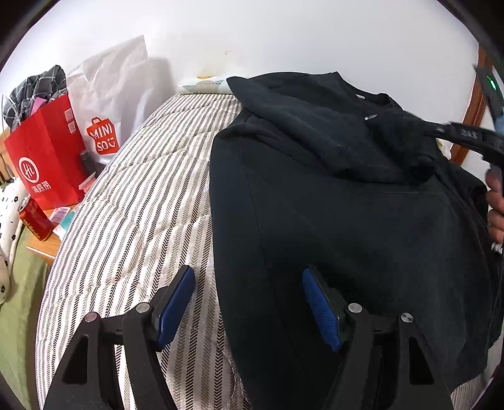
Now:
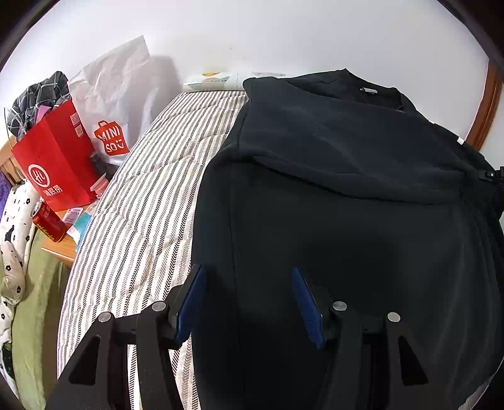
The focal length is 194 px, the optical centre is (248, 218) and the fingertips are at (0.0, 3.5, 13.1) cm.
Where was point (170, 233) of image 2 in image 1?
[163, 219]
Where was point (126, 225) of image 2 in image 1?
[116, 212]
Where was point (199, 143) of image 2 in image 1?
[193, 138]
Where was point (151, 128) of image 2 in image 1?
[144, 124]
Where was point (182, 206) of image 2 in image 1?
[175, 193]
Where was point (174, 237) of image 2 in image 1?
[166, 224]
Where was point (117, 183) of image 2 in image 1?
[108, 173]
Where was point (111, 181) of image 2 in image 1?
[102, 172]
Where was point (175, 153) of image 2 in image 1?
[169, 146]
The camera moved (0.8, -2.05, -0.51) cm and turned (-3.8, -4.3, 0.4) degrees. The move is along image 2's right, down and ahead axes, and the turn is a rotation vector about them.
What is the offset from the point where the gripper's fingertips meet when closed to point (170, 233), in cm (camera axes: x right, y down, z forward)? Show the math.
Same point in image 1: (163, 219)
Lens distortion: small
With the camera's turn undone = (163, 219) rotated by (3.8, 4.3, -0.4) degrees = (180, 207)
Shift in y = 207 − 233 = -26 px
Pixels from centre = 207 − 218 = -11 px
Depth = (focal length × move down − pixels from centre × move ahead) ÷ shift = (194 × (-2.05) − (-11) × (-0.51)) ÷ (-26) = (-397.7 − 5.61) ÷ (-26) = -403.31 ÷ (-26) = 15.5 cm
Right of the camera ≈ -6.6 cm
Down from the camera ≈ 1.3 cm
Offset = (right, down, depth) − fingertips = (-6.6, 1.3, 15.5) − (0.0, 3.5, 13.1) = (-6.6, -2.2, 2.4) cm
Between the fingers? no
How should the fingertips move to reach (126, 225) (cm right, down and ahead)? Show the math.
Same point in image 1: (116, 212)
Lens distortion: large, but it mostly cancels out here
With the camera's turn undone = (116, 212) rotated by (3.8, 4.3, -0.4) degrees = (136, 200)
Shift in y = 200 − 225 = -25 px
Pixels from centre = 200 − 218 = -18 px
Depth = (focal length × move down − pixels from centre × move ahead) ÷ shift = (194 × (-2.05) − (-18) × (-0.51)) ÷ (-25) = (-397.7 − 9.18) ÷ (-25) = -406.88 ÷ (-25) = 16.3 cm
Right of the camera ≈ -12.0 cm
Down from the camera ≈ 0.7 cm
Offset = (right, down, depth) − fingertips = (-12.0, 0.7, 16.3) − (0.0, 3.5, 13.1) = (-12.0, -2.8, 3.2) cm
Between the fingers? no
